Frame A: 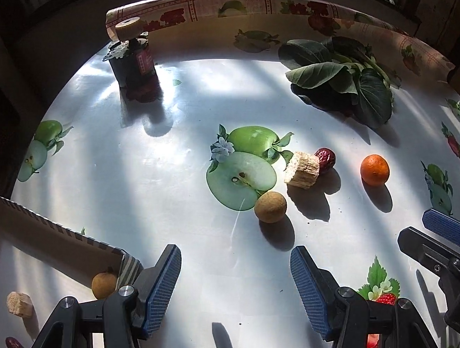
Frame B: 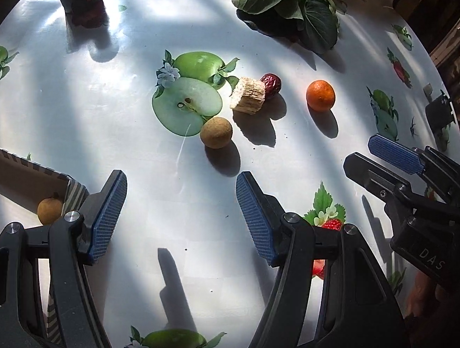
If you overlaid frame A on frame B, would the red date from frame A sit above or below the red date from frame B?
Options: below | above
below
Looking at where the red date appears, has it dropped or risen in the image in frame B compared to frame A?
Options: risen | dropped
risen
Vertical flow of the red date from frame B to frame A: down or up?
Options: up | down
down
